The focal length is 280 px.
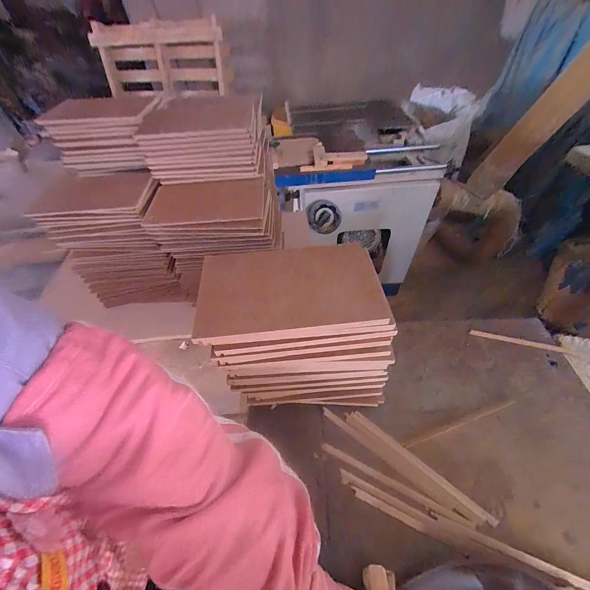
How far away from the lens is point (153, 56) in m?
2.116

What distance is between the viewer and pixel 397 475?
36.8 cm

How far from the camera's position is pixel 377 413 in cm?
41.8

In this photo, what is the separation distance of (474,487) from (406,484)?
0.278 ft

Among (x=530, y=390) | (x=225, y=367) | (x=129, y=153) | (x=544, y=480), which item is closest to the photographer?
(x=225, y=367)

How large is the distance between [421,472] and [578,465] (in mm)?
204

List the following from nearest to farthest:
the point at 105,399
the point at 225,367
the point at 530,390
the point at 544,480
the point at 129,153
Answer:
the point at 105,399
the point at 225,367
the point at 544,480
the point at 530,390
the point at 129,153

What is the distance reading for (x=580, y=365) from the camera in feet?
1.492

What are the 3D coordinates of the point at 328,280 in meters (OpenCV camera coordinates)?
(0.037, -0.016, 0.307)

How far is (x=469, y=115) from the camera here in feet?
3.906

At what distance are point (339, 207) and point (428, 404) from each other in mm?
837

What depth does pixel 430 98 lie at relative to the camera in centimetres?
141.7

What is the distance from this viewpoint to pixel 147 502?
0.191 metres

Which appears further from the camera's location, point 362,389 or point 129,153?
point 129,153

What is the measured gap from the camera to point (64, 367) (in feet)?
0.566

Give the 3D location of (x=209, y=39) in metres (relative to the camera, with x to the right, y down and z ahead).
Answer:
(-0.621, -1.854, 2.004)

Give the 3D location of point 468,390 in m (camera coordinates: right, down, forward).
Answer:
(0.269, 0.148, 0.429)

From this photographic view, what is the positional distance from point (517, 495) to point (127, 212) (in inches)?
28.17

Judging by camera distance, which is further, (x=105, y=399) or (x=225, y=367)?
(x=225, y=367)

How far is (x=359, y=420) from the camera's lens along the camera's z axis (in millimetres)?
413

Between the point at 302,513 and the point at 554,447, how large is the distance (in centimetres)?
37.3

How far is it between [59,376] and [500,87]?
2.971 meters

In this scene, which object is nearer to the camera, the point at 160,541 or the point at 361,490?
the point at 160,541
